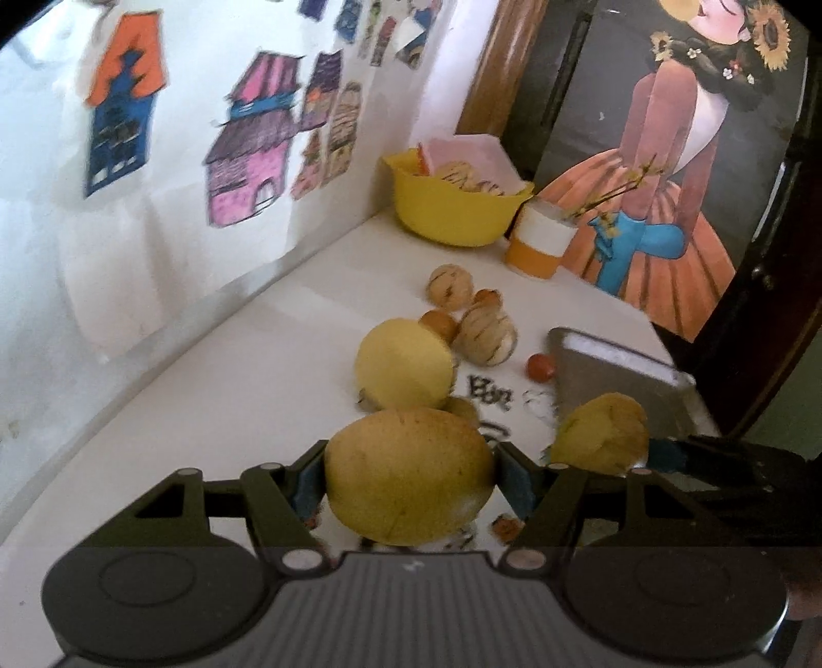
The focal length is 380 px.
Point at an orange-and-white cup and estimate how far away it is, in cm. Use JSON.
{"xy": [543, 233], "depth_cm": 46.9}
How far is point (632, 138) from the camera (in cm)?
63.0
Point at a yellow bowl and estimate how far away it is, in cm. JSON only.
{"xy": [446, 214], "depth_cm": 45.0}
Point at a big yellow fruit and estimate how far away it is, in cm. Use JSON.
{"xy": [409, 476], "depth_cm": 11.5}
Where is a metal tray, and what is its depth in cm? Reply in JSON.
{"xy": [592, 367], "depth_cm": 35.9}
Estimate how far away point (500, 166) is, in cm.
49.2
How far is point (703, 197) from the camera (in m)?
0.641
